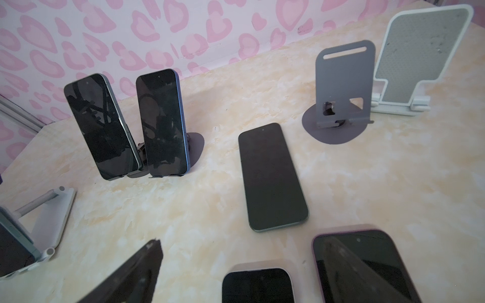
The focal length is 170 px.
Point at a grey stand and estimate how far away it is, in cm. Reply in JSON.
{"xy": [334, 121], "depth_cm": 21.0}
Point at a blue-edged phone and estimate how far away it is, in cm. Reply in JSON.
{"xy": [159, 84], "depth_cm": 25.1}
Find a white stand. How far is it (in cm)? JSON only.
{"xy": [58, 199], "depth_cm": 32.4}
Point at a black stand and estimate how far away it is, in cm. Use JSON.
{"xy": [196, 141], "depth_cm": 31.7}
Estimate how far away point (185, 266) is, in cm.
20.3
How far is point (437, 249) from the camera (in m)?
0.150
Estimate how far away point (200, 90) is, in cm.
41.6
